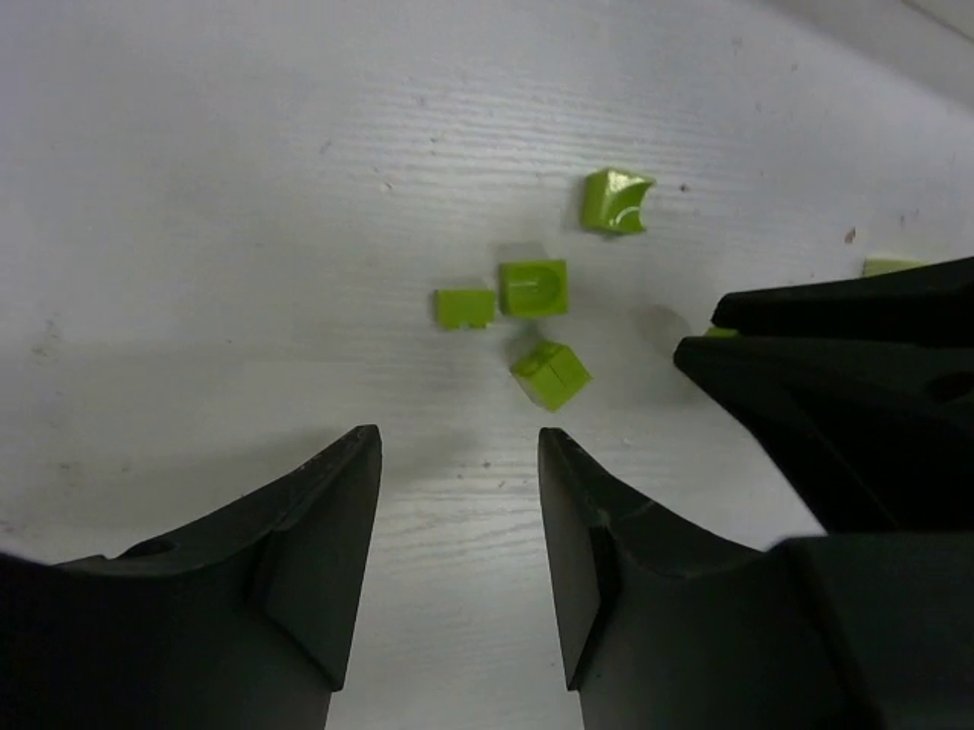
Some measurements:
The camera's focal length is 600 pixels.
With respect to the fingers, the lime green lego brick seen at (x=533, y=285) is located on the right.
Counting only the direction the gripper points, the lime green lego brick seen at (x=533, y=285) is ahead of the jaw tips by 4.6 centimetres.
